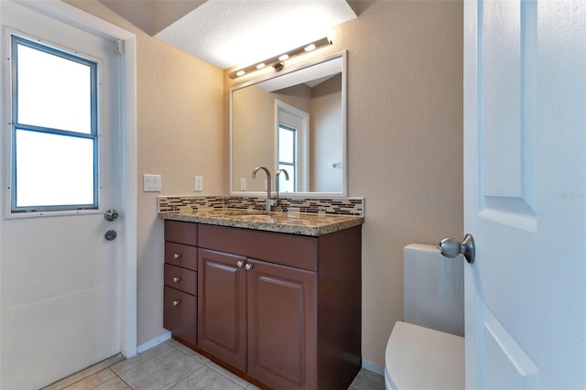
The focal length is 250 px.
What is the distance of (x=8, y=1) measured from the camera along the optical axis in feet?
3.96

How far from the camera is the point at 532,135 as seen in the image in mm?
331

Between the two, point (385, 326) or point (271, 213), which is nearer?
point (385, 326)

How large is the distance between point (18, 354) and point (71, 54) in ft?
5.21

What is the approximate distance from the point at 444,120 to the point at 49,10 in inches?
81.4

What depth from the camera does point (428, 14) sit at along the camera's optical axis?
4.25ft

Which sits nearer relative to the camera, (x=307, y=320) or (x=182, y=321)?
(x=307, y=320)

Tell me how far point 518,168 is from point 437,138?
1016 mm

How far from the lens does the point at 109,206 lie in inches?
61.7

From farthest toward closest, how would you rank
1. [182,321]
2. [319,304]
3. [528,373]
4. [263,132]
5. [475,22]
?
1. [263,132]
2. [182,321]
3. [319,304]
4. [475,22]
5. [528,373]

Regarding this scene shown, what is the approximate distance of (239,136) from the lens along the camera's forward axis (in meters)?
2.10

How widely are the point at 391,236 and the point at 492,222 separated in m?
0.98

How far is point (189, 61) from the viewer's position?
1.92 m

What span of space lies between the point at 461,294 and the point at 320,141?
1102mm

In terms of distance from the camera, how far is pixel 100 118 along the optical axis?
60.1 inches

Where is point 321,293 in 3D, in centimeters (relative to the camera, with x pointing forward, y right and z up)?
(112, 13, -43)

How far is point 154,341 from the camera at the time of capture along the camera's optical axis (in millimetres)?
1708

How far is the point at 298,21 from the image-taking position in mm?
1523

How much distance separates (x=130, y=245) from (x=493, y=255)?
5.91 feet

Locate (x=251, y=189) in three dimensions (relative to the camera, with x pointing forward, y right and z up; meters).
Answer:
(2.03, -0.33, 0.05)

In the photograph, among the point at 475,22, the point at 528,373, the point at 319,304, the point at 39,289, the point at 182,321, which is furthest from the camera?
the point at 182,321

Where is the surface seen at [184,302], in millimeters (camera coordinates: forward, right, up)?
(1631, -695, -689)
